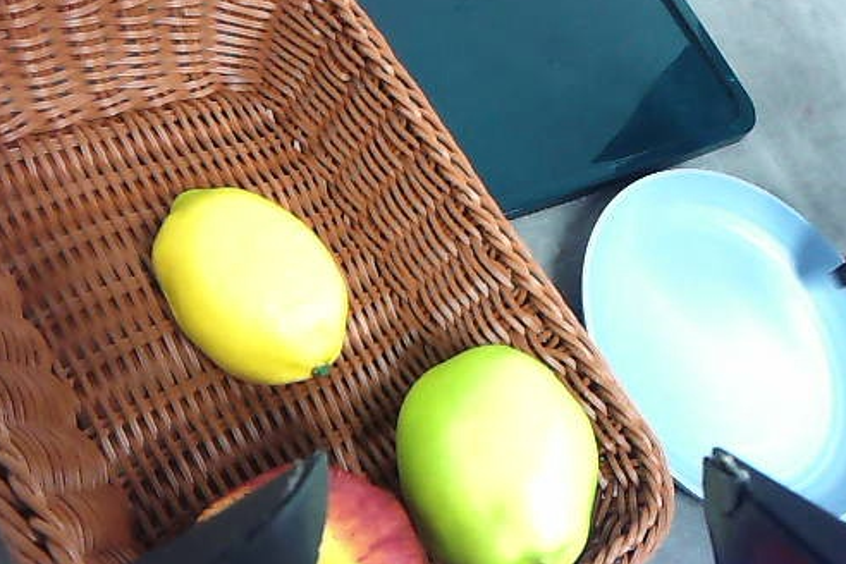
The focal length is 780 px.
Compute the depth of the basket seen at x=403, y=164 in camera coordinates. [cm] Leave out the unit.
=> 33
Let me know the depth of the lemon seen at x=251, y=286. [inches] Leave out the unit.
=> 10
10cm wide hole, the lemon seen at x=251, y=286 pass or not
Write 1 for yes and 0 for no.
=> 1
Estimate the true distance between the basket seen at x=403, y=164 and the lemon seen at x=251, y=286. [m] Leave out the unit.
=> 0.10
